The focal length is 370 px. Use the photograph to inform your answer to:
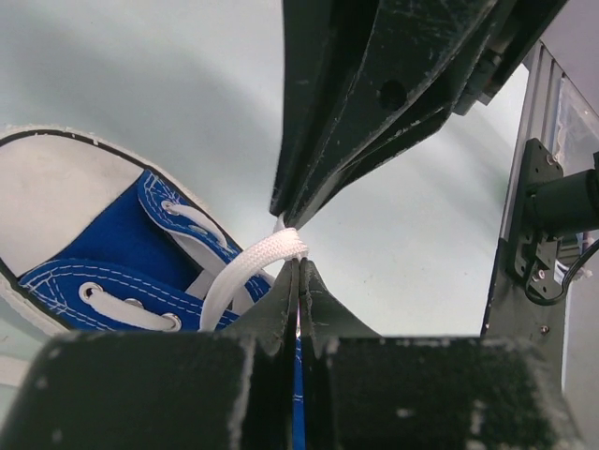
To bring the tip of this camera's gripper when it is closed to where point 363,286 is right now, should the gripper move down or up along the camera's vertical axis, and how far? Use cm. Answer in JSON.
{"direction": "down", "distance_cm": 2.6}

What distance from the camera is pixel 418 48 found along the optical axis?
8.2cm

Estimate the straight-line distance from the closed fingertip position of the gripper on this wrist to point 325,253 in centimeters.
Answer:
11.3

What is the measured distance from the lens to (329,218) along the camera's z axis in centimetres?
27.0

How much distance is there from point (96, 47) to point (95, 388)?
0.788 ft

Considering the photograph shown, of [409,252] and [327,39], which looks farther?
[409,252]

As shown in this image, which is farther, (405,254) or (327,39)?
(405,254)

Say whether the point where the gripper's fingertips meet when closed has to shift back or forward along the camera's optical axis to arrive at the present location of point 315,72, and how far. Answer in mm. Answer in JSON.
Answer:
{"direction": "back", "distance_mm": 44}

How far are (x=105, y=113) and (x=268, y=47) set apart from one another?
0.135 m

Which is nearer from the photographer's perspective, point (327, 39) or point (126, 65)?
point (327, 39)

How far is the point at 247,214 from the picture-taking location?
9.33 inches

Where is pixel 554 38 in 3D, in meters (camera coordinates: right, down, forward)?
(0.376, -0.282, 0.541)

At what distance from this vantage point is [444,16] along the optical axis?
0.244 feet

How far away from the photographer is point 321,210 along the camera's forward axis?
0.269 m

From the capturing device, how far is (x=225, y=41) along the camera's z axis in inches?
10.23

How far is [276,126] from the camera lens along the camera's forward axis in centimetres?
26.5

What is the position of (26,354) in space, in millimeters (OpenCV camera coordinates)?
(-125, 57, 164)

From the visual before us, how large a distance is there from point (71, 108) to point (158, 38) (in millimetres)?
75

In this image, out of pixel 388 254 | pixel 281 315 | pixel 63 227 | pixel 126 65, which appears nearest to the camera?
pixel 281 315

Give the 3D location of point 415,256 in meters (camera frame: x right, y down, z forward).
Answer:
(0.095, 0.024, 0.307)

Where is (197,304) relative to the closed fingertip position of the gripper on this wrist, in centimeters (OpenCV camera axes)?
(-4.2, 1.4, 0.0)

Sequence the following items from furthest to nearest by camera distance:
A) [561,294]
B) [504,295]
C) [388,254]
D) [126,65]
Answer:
[561,294], [504,295], [388,254], [126,65]

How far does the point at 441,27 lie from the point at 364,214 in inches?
8.51

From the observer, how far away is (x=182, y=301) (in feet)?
0.489

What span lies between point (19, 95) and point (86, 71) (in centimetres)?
3.7

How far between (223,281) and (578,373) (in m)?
0.435

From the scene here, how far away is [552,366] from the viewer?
366mm
